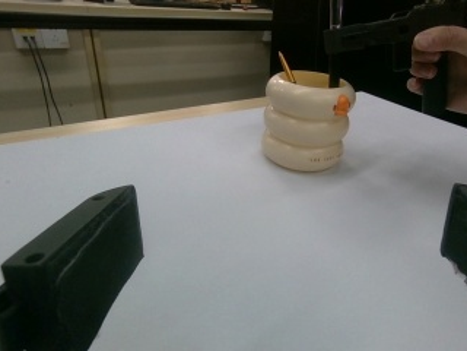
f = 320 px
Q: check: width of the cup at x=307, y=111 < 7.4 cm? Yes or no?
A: no
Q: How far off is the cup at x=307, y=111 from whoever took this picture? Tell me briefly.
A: Depth: 32.9 cm.
